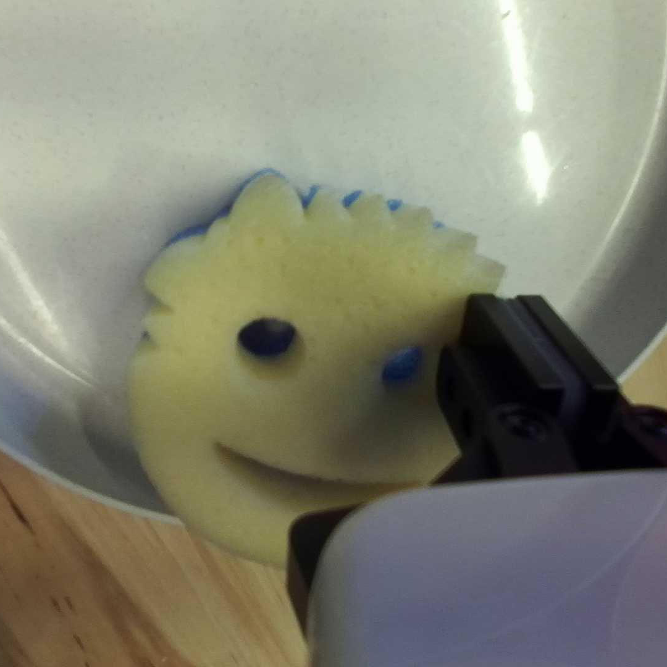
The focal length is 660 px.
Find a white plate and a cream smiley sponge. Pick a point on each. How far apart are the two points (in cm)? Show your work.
White plate: pixel (15, 135), depth ≈ 17.1 cm
Cream smiley sponge: pixel (304, 318), depth ≈ 15.7 cm
Offset across the image ≈ 8.8 cm
Depth offset = 17.1 - 15.7 = 1.4 cm
Total distance = sqrt(offset across the image^2 + depth offset^2) = sqrt(8.8^2 + 1.4^2) = 8.9 cm
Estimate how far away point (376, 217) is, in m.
0.149
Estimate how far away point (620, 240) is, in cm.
20.4
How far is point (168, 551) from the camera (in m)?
0.228
